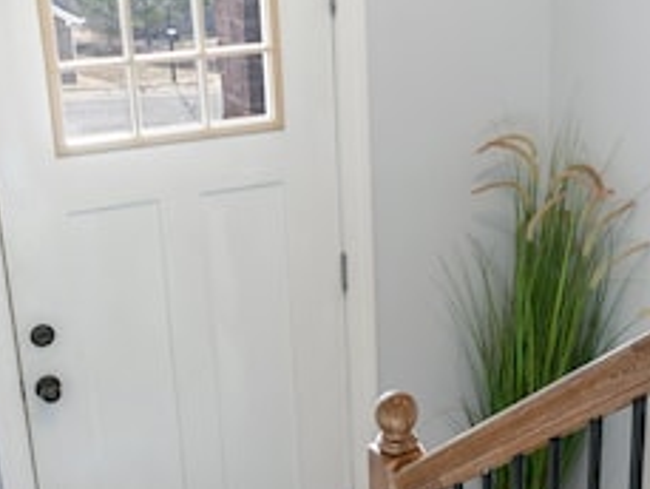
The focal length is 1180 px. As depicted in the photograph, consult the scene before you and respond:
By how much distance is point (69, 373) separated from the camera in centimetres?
318

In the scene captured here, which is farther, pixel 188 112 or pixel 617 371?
pixel 188 112

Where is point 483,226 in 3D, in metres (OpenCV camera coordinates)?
(0.48, -0.06, 3.56)

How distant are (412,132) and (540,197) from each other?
46 cm

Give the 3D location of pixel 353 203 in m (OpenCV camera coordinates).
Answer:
(0.08, -0.12, 3.37)

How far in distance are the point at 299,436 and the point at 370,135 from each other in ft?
3.02

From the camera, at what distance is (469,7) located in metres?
3.37

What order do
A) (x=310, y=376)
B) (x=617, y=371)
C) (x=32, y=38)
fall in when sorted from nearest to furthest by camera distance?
1. (x=617, y=371)
2. (x=32, y=38)
3. (x=310, y=376)

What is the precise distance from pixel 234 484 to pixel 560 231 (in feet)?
3.94

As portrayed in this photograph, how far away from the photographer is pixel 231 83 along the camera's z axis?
10.4ft

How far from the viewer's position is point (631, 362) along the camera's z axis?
1.20 m

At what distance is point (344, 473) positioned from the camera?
361cm

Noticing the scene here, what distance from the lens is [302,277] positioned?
3.39 m

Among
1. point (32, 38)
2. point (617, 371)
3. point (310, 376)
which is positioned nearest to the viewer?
point (617, 371)

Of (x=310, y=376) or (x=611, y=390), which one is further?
(x=310, y=376)

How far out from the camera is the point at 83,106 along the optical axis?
304 centimetres

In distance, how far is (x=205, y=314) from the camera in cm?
330

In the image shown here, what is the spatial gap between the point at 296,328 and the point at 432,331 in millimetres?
442

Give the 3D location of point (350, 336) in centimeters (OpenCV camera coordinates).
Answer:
(8, 27, 349)

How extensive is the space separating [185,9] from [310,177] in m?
0.57

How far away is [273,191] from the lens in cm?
329

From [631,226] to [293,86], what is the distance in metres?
1.01

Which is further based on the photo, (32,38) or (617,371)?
(32,38)
